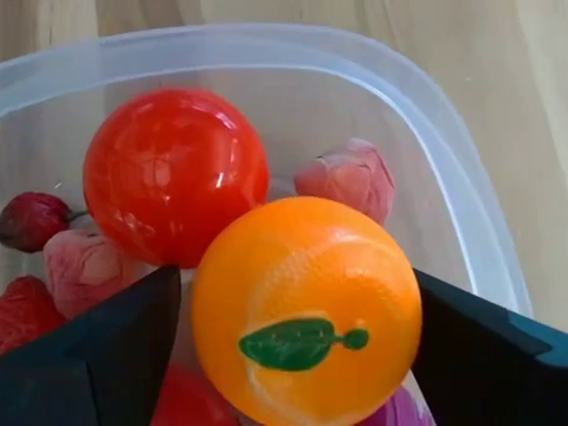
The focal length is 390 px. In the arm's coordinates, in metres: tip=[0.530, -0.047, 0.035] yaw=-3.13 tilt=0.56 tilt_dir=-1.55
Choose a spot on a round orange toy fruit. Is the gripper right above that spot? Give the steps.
Round orange toy fruit: at (308, 312)
Where the gripper would land: (288, 280)
Offset right in the image ≈ 0.000 m
Offset up in the image ≈ -0.007 m
Image right, in the arm's axes = (cos(yaw), sin(yaw)) = (cos(-3.13), sin(-3.13)) = (-1.000, -0.012)
Image up, in the arm's axes = (-sin(yaw), cos(yaw)) = (0.012, -1.000)
Move = offset right × image right + offset up × image up = 0.000 × (-1.000, -0.012) + (-0.007) × (0.012, -1.000) = (0.000, 0.007) m
New position = tip + move = (0.530, -0.047) + (0.000, 0.007) = (0.530, -0.040) m
Distance to move = √(0.000² + 0.007²) = 0.007 m
Lined up (within 0.02 m)? 0.007 < 0.02, so yes
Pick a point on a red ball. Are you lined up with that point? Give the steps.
Red ball: at (176, 161)
Where the gripper would land: (288, 280)
Offset right in the image ≈ -0.029 m
Offset up in the image ≈ 0.028 m
Image right, in the arm's axes = (cos(yaw), sin(yaw)) = (cos(-3.13), sin(-3.13)) = (-1.000, -0.012)
Image up, in the arm's axes = (-sin(yaw), cos(yaw)) = (0.012, -1.000)
Move = offset right × image right + offset up × image up = -0.029 × (-1.000, -0.012) + 0.028 × (0.012, -1.000) = (0.029, -0.028) m
New position = tip + move = (0.530, -0.047) + (0.029, -0.028) = (0.559, -0.075) m
Distance to move = √(0.029² + (-0.028)²) = 0.040 m
Lined up (within 0.02 m)? 0.040 ≥ 0.02, so no
